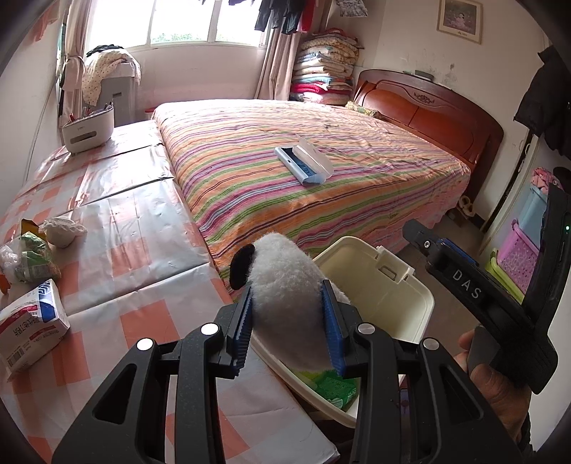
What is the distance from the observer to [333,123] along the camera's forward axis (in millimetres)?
1056

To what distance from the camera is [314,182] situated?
41.9 centimetres

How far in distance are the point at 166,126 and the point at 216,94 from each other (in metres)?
1.99

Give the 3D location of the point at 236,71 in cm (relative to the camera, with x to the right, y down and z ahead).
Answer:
(-62.6, -203.9, 214.4)

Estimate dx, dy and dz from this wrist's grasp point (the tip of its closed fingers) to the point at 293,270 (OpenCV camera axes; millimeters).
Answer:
(4, -15, -11)

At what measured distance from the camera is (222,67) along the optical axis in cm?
202.7

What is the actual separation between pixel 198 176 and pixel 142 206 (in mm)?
144

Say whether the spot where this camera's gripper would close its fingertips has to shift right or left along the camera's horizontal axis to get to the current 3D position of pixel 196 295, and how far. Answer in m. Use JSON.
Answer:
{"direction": "left", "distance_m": 0.095}

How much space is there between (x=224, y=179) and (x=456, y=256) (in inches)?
15.22

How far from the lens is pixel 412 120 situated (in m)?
1.64

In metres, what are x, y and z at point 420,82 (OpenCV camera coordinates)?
(1.330, -1.513, 1.480)

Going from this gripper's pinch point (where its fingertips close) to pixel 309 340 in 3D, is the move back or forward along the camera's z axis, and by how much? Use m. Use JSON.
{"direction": "back", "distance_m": 0.022}

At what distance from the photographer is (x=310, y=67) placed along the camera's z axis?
2.07 m

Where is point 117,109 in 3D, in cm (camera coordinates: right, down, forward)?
(-149.4, -110.8, 126.7)

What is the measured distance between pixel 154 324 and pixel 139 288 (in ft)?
0.16

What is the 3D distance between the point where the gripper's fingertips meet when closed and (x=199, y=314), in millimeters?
117

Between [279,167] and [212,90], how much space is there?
250.9 cm

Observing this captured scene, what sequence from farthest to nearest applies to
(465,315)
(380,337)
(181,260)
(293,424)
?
1. (465,315)
2. (181,260)
3. (293,424)
4. (380,337)

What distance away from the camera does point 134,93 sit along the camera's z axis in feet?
4.42

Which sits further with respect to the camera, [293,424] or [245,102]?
[245,102]

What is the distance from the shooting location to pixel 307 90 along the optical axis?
221.9 cm

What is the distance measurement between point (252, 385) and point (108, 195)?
0.41 m

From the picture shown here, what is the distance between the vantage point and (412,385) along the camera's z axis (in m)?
0.06

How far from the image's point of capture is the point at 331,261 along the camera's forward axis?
30.2cm

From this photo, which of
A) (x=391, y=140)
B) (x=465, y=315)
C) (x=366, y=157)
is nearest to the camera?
(x=366, y=157)

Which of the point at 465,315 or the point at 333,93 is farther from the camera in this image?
the point at 333,93

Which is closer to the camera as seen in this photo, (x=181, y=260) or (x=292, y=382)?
(x=292, y=382)
